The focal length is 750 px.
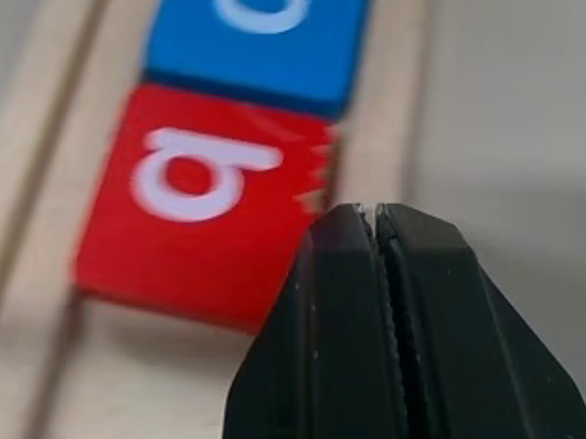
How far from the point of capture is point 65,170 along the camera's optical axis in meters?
0.109

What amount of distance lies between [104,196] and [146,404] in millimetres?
28

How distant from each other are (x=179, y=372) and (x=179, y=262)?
16 mm

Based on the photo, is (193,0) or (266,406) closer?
(266,406)

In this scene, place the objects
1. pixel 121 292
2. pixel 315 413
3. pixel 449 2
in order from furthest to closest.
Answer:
pixel 449 2 > pixel 121 292 > pixel 315 413

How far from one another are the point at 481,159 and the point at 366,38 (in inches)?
1.04

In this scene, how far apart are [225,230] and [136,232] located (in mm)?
11

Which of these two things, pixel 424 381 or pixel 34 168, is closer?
pixel 424 381

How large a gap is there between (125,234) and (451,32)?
6.3cm

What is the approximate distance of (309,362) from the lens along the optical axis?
0.067 m

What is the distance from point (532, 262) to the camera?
109mm

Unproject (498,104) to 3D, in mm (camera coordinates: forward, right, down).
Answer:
(117, 33, -18)

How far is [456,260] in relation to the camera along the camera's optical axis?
77mm

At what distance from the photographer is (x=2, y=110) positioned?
113mm

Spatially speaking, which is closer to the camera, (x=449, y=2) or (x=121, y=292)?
(x=121, y=292)

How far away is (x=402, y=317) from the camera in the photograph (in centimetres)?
7.2

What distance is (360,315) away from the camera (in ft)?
0.234

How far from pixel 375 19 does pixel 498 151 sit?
29 mm

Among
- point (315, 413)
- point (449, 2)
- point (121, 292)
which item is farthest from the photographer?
point (449, 2)

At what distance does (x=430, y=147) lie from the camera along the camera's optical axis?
0.115m

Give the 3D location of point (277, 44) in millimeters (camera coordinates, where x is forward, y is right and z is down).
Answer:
(108, -2, -26)

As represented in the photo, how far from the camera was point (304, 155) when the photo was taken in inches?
4.04

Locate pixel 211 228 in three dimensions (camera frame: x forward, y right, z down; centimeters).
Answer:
(9.8, -1.1, 0.1)
